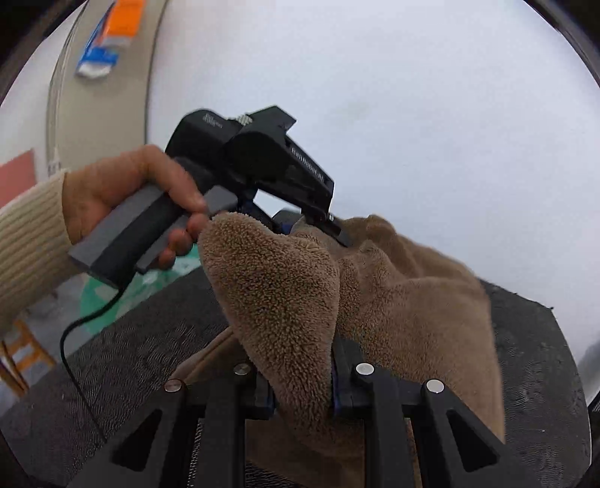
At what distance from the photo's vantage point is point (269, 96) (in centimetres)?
57.7

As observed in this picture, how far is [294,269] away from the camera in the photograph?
81 millimetres

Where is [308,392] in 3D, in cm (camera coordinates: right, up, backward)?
(0.2, -4.7, -7.1)

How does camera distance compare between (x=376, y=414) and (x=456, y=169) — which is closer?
(x=376, y=414)

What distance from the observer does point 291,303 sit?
0.257 feet

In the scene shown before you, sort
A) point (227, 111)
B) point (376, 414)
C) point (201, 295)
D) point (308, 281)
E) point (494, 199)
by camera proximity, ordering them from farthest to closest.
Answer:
1. point (227, 111)
2. point (494, 199)
3. point (201, 295)
4. point (308, 281)
5. point (376, 414)

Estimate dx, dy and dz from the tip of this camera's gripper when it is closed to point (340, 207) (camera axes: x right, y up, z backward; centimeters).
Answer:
(10.6, 17.7, -52.8)

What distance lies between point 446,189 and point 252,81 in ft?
2.153

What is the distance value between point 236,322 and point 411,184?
0.594 metres

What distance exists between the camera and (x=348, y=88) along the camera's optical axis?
48.7 centimetres

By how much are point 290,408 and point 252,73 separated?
81.1cm

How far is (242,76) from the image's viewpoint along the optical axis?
0.570 metres

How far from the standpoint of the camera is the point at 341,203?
0.651m

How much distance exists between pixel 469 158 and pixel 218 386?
64.9 cm

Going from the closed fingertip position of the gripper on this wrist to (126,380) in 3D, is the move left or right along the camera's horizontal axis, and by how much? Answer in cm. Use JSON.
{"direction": "left", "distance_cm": 18.0}

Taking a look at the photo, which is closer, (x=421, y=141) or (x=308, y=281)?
(x=308, y=281)

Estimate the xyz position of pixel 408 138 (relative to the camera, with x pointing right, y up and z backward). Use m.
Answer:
(0.266, 0.297, -0.488)

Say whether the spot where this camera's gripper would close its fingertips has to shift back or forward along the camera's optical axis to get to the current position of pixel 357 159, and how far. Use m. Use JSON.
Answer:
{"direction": "forward", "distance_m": 0.443}

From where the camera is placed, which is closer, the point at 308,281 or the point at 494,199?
the point at 308,281

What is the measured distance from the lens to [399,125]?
48.2 cm

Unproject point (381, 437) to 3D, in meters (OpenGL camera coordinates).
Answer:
(0.021, -0.049, -0.046)

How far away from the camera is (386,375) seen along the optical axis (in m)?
0.073

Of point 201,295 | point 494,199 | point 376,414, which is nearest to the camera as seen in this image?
point 376,414

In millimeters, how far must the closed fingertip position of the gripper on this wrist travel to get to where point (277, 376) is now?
58

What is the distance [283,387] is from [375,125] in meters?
0.610

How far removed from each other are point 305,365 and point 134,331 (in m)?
0.255

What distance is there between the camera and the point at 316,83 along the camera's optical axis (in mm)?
510
